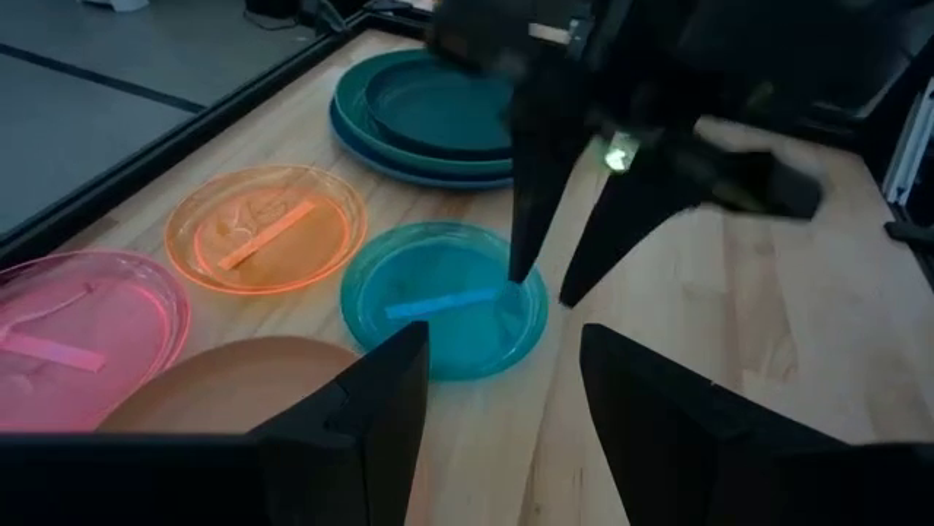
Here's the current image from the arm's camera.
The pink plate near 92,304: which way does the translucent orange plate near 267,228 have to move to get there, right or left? Left.
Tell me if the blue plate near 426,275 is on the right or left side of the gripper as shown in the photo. Left.
